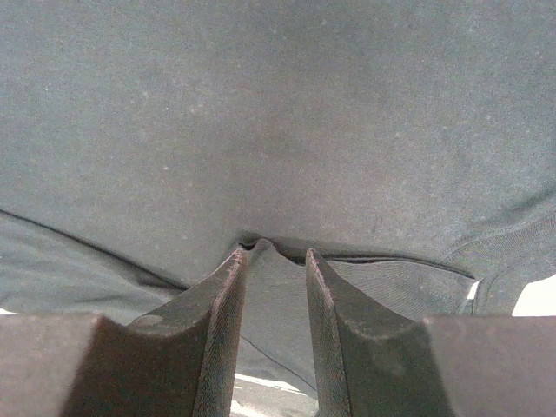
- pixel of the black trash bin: not in the image
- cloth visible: yes
